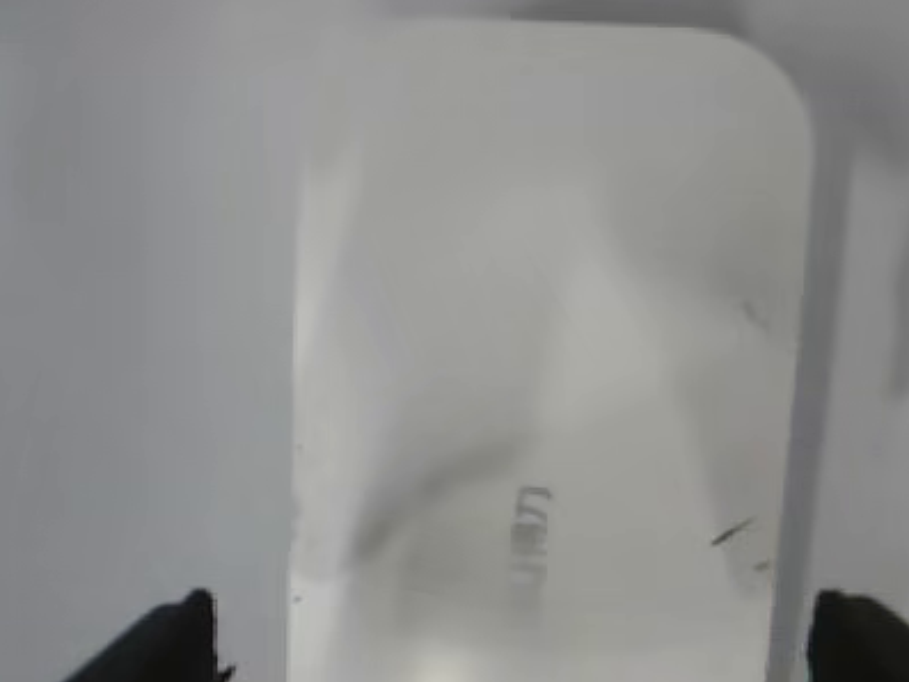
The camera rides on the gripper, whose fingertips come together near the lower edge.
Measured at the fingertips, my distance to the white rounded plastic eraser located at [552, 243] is 50 mm.
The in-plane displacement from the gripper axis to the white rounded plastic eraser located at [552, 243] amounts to 6 mm right and 39 mm up.
